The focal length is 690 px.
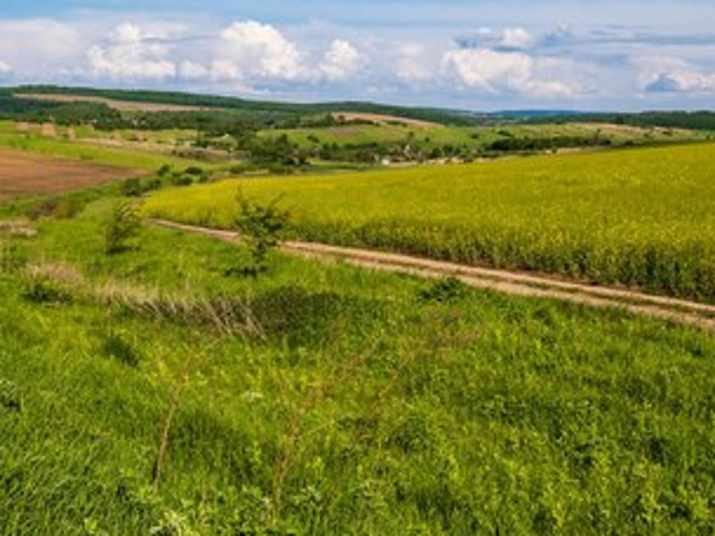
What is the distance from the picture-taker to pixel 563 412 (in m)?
9.58

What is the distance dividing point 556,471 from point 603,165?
4416cm

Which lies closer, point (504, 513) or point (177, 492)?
point (177, 492)

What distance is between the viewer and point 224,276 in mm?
22150

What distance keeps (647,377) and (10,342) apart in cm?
985

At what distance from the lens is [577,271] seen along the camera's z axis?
70.3 ft

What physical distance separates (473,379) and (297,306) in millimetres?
6268

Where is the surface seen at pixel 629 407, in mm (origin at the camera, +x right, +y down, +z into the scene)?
(3566, 1853, 9758)

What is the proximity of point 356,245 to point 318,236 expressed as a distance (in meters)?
2.84

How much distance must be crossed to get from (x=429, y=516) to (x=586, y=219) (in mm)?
20620

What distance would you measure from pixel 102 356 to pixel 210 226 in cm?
2804

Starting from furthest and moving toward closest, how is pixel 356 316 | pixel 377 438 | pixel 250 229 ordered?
pixel 250 229 → pixel 356 316 → pixel 377 438

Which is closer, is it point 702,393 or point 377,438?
point 377,438

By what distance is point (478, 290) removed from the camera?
1825 cm

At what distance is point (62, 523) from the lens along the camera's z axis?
4.07m

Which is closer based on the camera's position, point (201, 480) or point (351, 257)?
point (201, 480)

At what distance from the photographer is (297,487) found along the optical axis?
659 centimetres

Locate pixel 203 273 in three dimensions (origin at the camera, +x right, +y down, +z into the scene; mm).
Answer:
(-5133, 190, 22442)

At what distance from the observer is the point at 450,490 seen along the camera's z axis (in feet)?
23.0

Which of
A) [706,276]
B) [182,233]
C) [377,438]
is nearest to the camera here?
[377,438]

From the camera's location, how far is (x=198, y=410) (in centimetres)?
853

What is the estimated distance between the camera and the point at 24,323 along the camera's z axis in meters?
13.0

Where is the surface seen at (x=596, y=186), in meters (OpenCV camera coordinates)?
(11.77, -4.10, 36.05)
